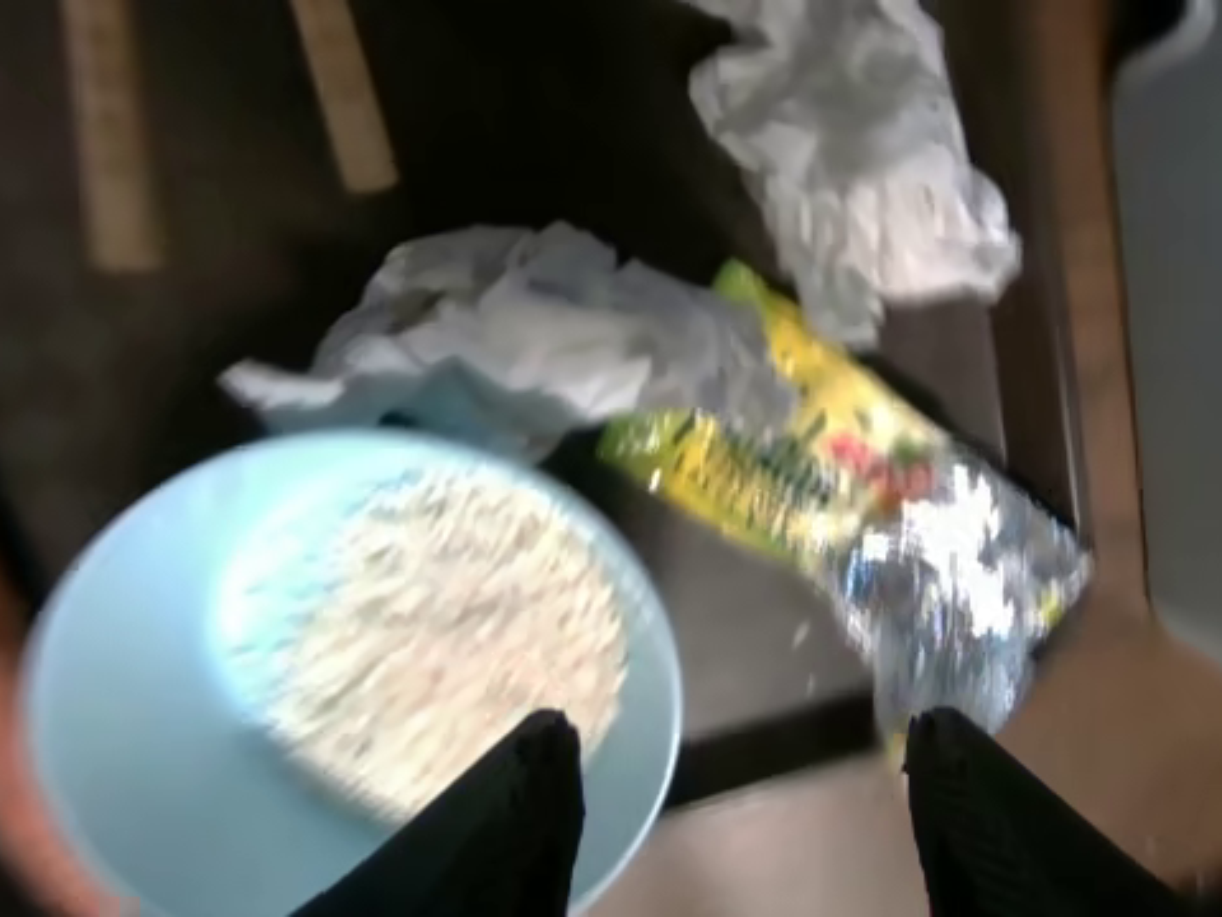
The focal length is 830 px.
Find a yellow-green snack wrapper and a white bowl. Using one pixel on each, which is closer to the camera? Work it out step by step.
Yellow-green snack wrapper: pixel (859, 497), depth ≈ 20.2 cm
White bowl: pixel (120, 739), depth ≈ 16.4 cm
Compare the depths: 16.4 < 20.2
Closer to the camera: white bowl
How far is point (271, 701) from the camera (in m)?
0.192
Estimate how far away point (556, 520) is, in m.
0.186
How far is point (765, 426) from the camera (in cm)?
16.4
